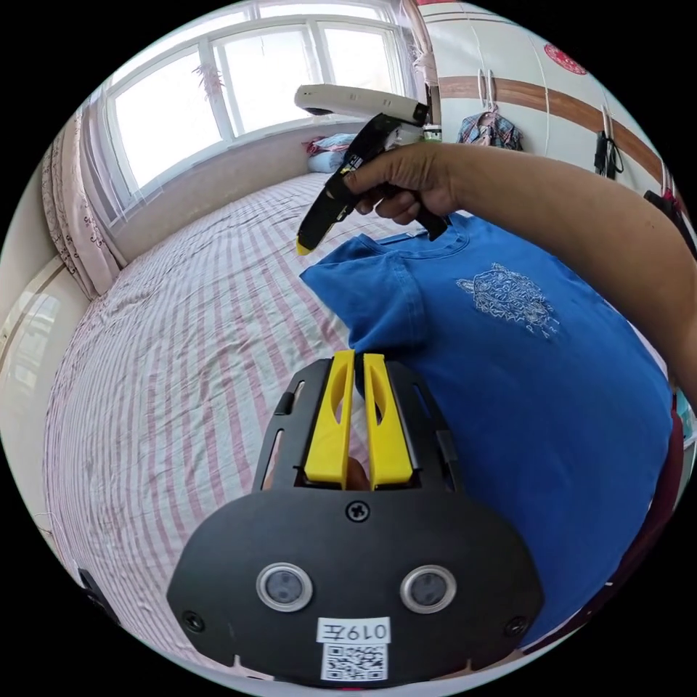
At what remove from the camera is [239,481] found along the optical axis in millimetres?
245

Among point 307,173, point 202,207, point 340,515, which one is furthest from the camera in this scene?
point 307,173

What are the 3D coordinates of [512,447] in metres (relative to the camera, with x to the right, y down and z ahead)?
(0.225, 0.130, 0.212)

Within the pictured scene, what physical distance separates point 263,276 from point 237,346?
0.25 meters

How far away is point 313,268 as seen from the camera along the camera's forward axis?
1.518 feet

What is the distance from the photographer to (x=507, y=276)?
1.278 ft

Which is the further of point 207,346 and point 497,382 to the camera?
point 207,346

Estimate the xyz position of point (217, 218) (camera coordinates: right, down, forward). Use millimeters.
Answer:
(-1044, -1057, 1195)

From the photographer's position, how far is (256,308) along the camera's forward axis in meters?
0.47

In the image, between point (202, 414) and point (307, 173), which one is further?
point (307, 173)

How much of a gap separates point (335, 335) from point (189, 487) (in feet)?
1.26

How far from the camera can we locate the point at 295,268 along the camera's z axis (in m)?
0.54

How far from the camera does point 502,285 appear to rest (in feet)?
1.23

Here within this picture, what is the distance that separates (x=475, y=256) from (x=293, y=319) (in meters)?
0.49

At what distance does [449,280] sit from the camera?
401 millimetres

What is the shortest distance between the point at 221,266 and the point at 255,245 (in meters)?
0.15

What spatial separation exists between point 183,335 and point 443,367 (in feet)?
2.06

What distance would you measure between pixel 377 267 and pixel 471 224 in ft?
1.51

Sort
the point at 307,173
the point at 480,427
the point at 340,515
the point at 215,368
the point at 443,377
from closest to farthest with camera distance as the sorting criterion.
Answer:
the point at 340,515 → the point at 480,427 → the point at 443,377 → the point at 215,368 → the point at 307,173

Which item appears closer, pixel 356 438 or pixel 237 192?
pixel 356 438

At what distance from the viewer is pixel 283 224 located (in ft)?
2.49

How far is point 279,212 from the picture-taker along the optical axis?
2.866 ft

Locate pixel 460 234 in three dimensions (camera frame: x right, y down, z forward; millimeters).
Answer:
(341, -367, 517)
